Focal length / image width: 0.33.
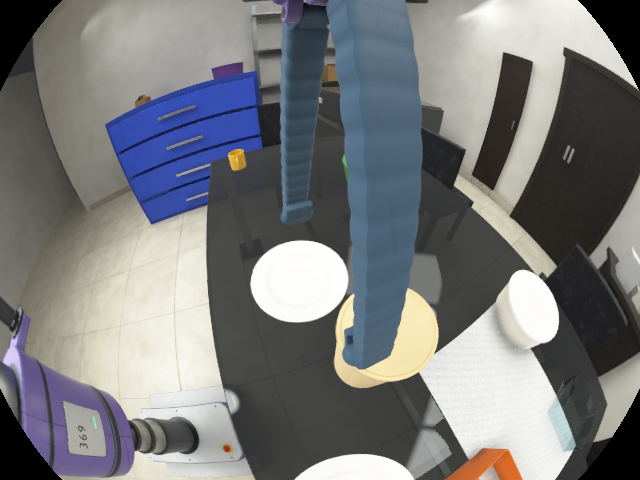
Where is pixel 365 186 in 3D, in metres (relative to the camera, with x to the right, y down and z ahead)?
(0.019, -0.022, 0.085)

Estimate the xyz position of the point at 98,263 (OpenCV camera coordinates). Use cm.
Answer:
(-253.7, 26.9, 147.0)

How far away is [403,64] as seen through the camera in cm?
6.2

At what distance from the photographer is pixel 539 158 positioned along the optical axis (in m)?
1.311

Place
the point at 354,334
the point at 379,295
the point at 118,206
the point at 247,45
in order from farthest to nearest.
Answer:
the point at 118,206
the point at 247,45
the point at 354,334
the point at 379,295

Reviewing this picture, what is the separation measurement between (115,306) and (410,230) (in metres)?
2.186

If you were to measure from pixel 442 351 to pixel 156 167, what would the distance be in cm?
239.0

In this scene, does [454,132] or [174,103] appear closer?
[174,103]

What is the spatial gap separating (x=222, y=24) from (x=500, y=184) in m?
4.271

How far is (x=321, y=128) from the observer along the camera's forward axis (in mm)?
2251

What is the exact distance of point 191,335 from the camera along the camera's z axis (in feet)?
3.643

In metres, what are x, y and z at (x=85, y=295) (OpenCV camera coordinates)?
(-2.444, 0.578, 1.173)

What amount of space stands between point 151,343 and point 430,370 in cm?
161.7

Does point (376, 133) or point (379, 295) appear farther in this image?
point (379, 295)

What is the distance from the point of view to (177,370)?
0.932 m

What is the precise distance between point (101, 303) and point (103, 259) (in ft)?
2.217

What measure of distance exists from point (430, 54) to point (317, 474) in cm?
415.3

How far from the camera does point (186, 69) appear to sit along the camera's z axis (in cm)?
181.9

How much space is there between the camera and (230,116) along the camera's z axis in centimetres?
154.7

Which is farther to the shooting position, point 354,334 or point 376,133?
point 354,334

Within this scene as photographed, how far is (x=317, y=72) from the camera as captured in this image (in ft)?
0.445

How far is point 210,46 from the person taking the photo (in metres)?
1.733

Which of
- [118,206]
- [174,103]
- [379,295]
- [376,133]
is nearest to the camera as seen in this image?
[376,133]
